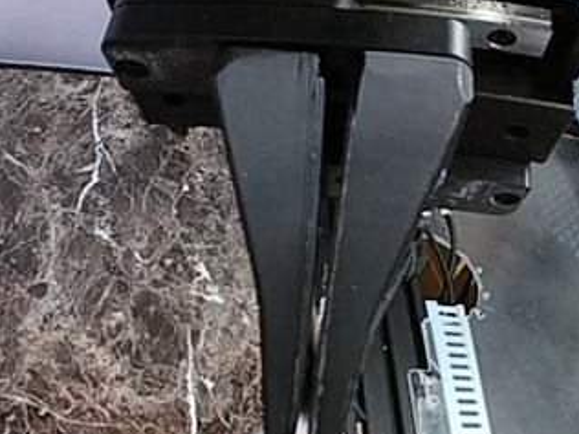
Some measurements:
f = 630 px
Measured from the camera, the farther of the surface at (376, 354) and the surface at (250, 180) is the surface at (376, 354).
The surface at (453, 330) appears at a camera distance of fifty-three centimetres.
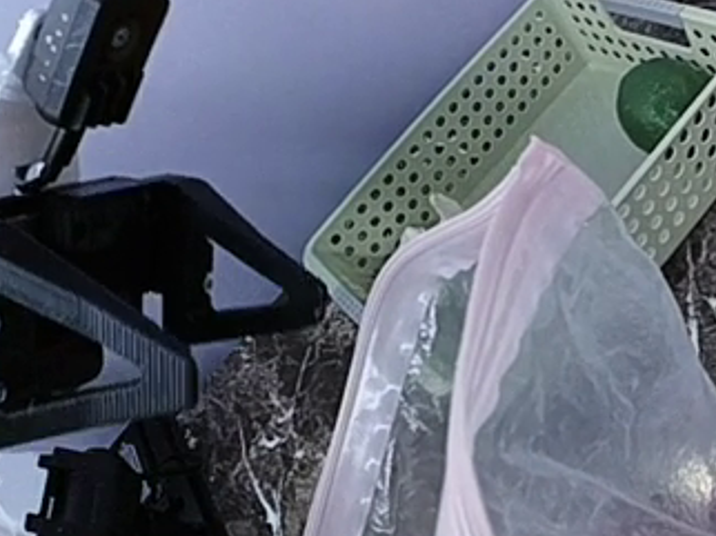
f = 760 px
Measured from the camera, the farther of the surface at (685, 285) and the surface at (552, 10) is the surface at (552, 10).
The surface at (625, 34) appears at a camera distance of fifty-two centimetres.
